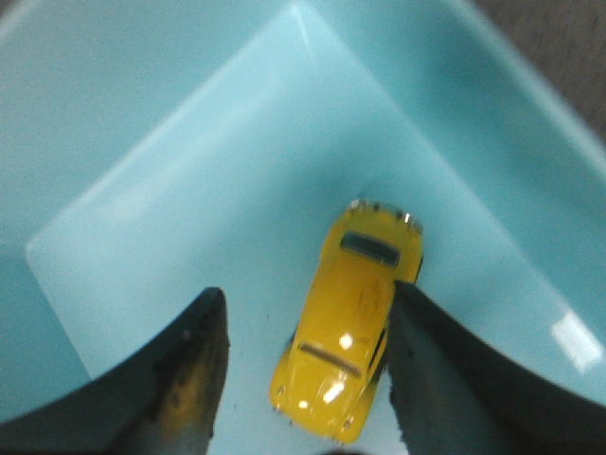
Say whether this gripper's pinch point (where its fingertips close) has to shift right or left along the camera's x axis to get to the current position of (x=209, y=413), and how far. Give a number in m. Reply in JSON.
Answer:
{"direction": "left", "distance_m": 0.018}

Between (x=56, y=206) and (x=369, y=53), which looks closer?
(x=369, y=53)

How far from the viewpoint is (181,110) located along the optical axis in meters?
0.260

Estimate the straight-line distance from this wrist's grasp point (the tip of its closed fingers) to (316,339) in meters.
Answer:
0.087

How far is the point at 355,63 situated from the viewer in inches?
9.68

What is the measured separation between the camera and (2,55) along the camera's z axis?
169mm

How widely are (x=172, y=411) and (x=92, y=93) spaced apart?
0.179 meters

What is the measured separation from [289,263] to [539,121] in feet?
0.452

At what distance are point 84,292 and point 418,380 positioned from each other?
0.230 metres

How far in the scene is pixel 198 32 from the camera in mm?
220

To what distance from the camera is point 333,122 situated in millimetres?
246

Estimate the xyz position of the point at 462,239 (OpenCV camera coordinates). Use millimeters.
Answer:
(76, 15, 225)

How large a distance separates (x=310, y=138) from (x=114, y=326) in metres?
0.148

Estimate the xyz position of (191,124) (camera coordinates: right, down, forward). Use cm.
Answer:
(-6.3, -4.7, 26.2)

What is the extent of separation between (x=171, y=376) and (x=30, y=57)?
6.15 inches

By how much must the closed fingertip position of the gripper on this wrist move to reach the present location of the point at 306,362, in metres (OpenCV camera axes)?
(0.002, 0.033, 0.086)

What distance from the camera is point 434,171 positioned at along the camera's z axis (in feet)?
0.760

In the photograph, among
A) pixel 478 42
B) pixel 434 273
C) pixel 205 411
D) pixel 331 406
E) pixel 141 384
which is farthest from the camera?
pixel 434 273

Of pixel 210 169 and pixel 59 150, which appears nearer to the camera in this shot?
pixel 59 150

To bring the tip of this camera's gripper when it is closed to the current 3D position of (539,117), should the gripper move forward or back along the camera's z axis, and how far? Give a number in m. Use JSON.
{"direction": "forward", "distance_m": 0.027}

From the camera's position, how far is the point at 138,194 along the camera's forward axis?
264 mm

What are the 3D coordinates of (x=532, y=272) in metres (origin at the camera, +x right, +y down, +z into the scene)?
(0.106, 0.029, 0.217)

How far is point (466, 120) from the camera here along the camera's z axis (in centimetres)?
19.1

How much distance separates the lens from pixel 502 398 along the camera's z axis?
6.4cm

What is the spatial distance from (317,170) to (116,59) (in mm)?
107

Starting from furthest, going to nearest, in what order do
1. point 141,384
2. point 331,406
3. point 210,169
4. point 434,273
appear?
1. point 210,169
2. point 434,273
3. point 331,406
4. point 141,384
